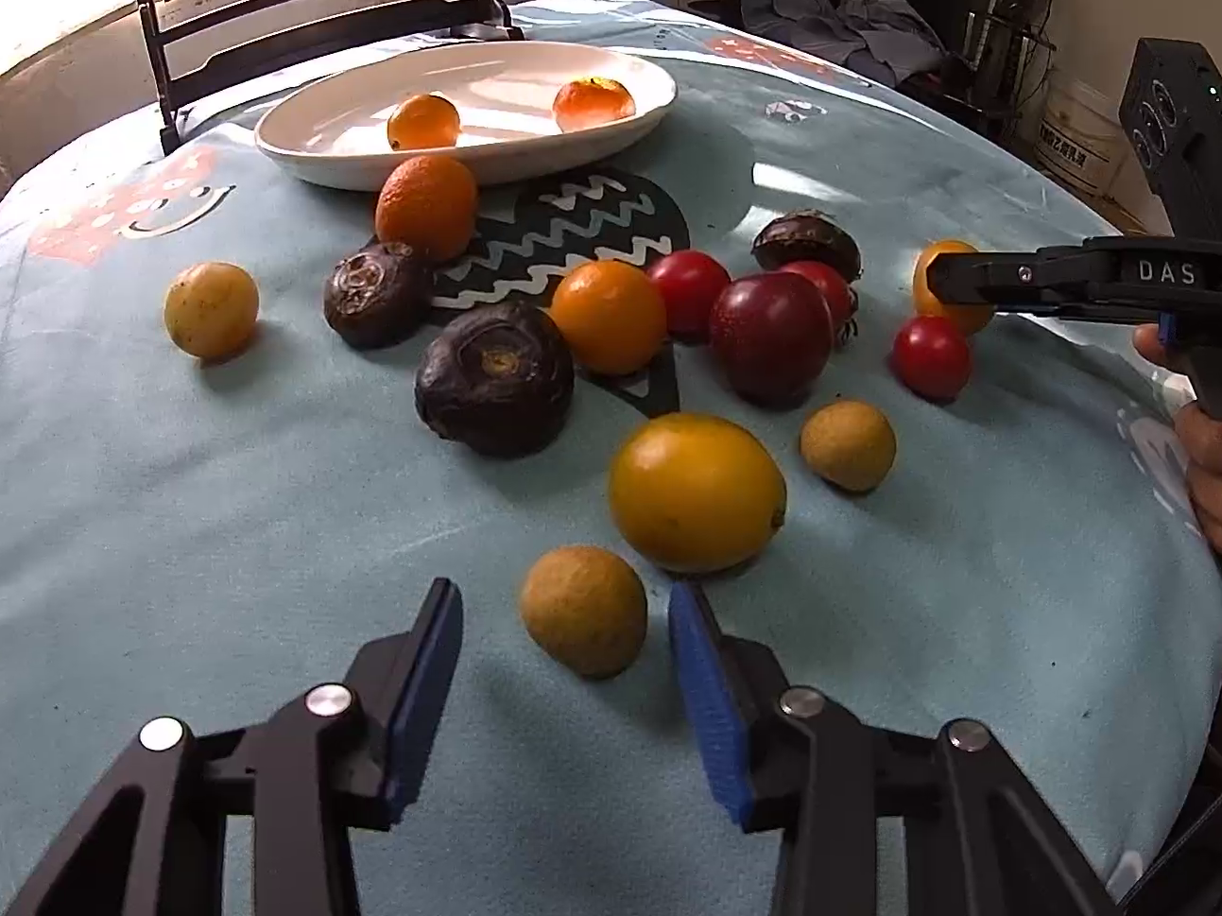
If the dull yellow-green fruit at pixel 214,297 is pushed straight away from the small yellow fruit at pixel 581,596, which way does the dull yellow-green fruit at pixel 214,297 slide in the image, right or left?
A: left B: right
A
Which half of the photo should I crop off to remove the part of the white plate at pixel 324,130, right or left?
A: right B: left
B
To avoid crossing, the arm entering from the image's right edge should take which object, the dull yellow-green fruit at pixel 214,297 or the small yellow fruit at pixel 581,596?
A: the small yellow fruit B: the dull yellow-green fruit
A
